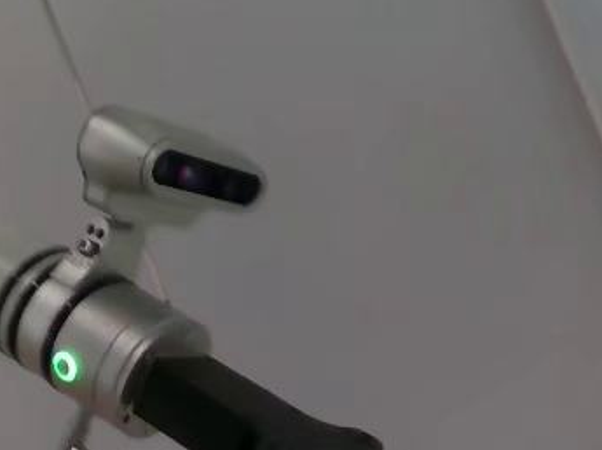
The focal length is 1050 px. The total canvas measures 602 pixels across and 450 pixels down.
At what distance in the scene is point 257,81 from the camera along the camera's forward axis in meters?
0.856

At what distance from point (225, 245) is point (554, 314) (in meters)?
0.281

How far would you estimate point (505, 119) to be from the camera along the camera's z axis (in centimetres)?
88.4

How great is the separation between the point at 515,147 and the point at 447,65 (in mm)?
91

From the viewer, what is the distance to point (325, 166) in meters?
0.862

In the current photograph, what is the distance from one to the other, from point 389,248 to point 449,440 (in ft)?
0.534

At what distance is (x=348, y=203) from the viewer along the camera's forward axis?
0.863 m

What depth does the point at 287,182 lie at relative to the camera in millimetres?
857

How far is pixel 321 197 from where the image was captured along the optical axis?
0.861 meters

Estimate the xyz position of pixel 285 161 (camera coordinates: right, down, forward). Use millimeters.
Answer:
(-13, -52, 858)

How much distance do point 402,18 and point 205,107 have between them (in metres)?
0.180

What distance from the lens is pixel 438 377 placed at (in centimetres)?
86.4

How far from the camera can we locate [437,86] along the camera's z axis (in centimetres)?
87.7

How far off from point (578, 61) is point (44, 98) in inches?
17.35

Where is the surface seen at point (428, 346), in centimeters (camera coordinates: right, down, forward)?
(10.4, 10.0, 86.5)

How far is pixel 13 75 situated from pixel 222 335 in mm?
259

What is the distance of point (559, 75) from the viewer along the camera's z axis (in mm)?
891

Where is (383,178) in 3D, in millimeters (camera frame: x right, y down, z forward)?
(68, -38, 868)
